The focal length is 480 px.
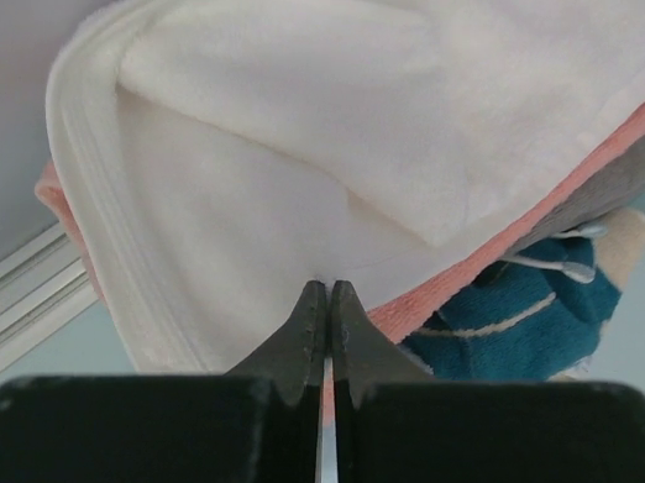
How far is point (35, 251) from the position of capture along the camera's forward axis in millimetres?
346

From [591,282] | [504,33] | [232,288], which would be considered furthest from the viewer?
[591,282]

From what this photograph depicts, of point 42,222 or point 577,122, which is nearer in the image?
point 577,122

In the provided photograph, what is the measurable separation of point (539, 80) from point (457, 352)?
0.14 m

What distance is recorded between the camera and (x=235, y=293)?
173mm

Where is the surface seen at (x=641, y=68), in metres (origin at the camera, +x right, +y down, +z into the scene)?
(0.165, -0.090, 0.237)

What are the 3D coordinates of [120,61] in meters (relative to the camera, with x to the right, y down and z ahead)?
(-0.080, -0.071, 0.187)

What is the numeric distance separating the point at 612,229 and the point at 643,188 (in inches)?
1.15

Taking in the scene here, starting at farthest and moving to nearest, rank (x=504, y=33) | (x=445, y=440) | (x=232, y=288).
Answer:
(x=504, y=33) → (x=232, y=288) → (x=445, y=440)

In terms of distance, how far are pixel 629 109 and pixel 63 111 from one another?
0.27m

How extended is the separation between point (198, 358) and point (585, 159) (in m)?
0.21

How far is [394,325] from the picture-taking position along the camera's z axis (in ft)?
0.77

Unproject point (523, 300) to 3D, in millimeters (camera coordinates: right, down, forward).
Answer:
(108, 32, 253)

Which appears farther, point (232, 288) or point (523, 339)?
point (523, 339)

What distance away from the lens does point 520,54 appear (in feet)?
0.73

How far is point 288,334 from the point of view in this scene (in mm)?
98

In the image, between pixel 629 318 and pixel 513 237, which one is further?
pixel 629 318

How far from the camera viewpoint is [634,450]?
29mm

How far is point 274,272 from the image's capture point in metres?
0.17

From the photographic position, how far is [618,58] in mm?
233

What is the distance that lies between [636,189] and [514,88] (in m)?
0.12

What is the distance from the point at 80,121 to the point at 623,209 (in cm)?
30.2

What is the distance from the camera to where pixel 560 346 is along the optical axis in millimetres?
255
